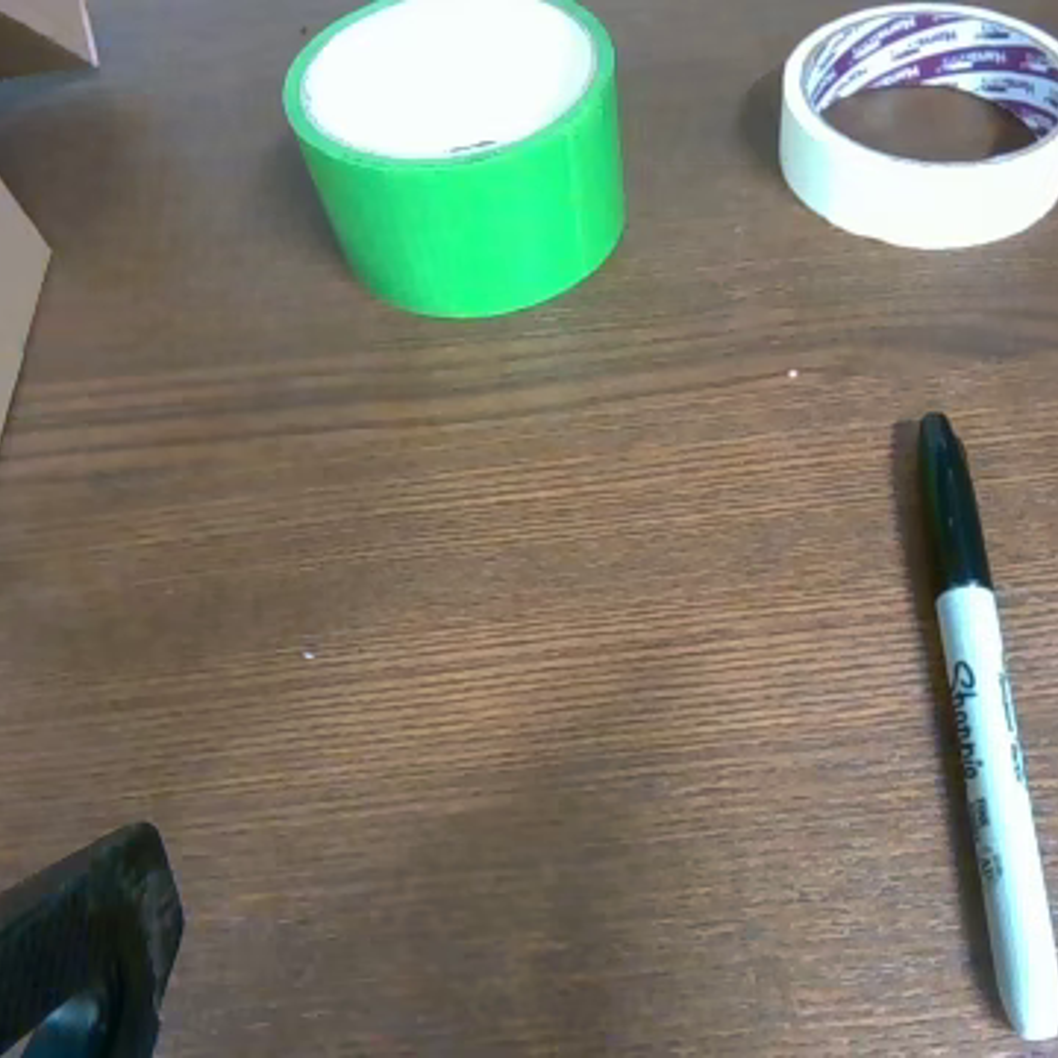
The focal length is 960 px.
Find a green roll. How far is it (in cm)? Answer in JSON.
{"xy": [454, 107], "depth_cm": 29.5}
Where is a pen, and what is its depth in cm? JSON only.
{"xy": [968, 612], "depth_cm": 20.5}
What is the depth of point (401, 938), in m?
0.184
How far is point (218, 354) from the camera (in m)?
0.274
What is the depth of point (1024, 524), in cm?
22.9
